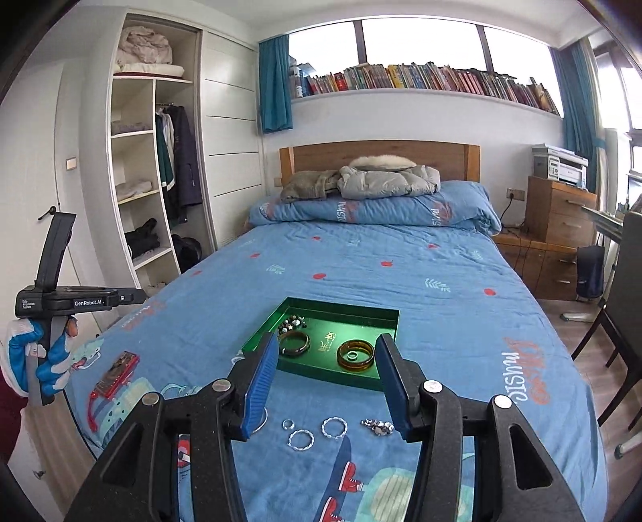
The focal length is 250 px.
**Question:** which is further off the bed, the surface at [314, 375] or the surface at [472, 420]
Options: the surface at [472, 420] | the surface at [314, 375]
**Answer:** the surface at [472, 420]

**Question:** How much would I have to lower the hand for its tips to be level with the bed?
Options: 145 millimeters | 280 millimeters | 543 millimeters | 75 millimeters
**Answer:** 280 millimeters

